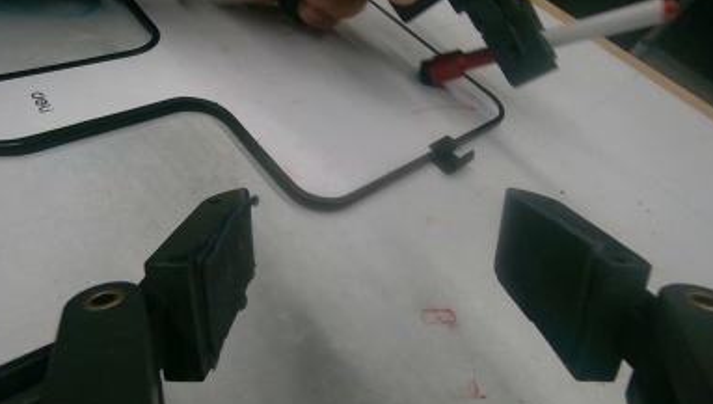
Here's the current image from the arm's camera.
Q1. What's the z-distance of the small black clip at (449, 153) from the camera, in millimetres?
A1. 210 mm.

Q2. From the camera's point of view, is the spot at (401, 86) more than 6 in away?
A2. Yes.

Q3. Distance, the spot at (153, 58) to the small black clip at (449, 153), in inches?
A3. 6.0 in.

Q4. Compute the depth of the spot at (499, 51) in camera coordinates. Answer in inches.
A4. 8.2 in.

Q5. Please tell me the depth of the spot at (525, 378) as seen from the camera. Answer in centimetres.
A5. 14.8 cm.

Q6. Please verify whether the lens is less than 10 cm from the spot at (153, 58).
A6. No.

